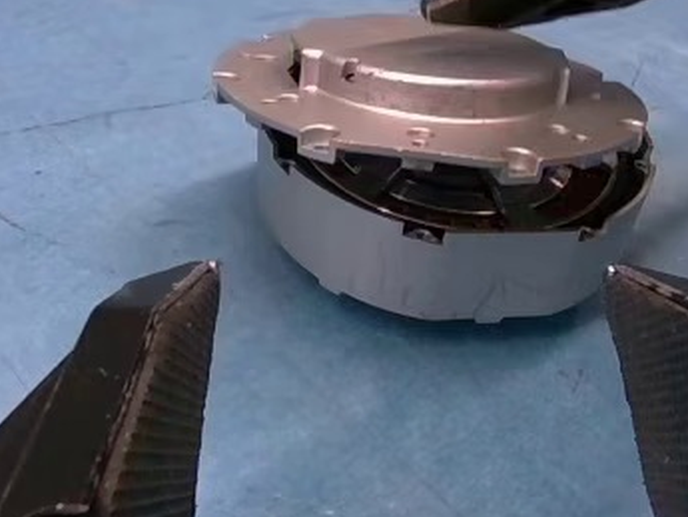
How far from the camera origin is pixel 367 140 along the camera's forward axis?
0.15 m

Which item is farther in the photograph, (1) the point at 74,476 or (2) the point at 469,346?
(2) the point at 469,346

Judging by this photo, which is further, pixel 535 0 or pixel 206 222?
pixel 206 222

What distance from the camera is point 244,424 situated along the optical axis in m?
0.15

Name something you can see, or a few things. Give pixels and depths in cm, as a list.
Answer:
- motor housing [403, 256]: 15.8 cm

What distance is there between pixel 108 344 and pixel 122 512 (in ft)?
0.06

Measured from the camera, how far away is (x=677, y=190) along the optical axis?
0.24 m

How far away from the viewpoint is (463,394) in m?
0.17

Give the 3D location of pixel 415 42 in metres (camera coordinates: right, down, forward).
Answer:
(0.016, -0.047, 0.170)

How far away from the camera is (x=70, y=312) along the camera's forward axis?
0.17 metres

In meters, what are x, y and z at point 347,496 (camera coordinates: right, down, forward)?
(0.001, 0.043, 0.144)

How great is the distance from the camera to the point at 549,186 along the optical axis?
6.63 inches

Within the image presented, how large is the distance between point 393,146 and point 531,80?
0.03 m

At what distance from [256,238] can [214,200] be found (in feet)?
0.06

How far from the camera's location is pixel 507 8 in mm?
157

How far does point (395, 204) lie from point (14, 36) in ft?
0.57

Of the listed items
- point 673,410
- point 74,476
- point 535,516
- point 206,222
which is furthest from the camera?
point 206,222

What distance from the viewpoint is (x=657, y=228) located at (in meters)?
0.22
